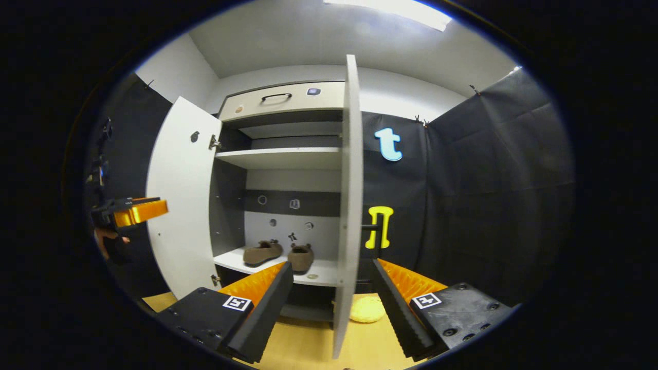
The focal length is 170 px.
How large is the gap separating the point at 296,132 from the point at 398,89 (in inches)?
56.85

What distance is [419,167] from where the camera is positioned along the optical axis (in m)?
1.089

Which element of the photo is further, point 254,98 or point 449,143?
point 449,143

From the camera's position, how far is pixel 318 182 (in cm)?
74.3

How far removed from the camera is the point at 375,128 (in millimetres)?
1110

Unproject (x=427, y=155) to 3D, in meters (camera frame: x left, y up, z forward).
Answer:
(-0.771, 0.300, 1.104)

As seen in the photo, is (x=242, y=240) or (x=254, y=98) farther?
(x=242, y=240)

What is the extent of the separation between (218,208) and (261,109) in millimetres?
462

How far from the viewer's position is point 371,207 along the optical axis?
1.035 meters

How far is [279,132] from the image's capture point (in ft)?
2.278

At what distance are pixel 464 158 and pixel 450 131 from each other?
0.933 feet

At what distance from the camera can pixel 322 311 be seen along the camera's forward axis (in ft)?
1.423

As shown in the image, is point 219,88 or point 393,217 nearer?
point 393,217

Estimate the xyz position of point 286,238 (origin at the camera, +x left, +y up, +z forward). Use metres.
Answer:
(0.205, -0.264, 0.719)

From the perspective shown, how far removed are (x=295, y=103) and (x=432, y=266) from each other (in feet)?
4.450

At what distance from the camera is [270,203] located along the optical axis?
2.444ft

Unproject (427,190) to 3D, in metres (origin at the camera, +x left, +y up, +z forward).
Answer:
(-0.729, -0.009, 1.070)

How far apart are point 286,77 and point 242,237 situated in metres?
1.978

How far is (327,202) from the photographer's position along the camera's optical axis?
0.728 m

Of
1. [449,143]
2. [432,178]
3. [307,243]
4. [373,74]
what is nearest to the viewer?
[307,243]

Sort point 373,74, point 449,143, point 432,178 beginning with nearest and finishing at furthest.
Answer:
point 449,143 < point 432,178 < point 373,74

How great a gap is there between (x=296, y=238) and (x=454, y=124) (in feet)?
4.283

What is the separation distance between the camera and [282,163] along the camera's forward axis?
2.131ft
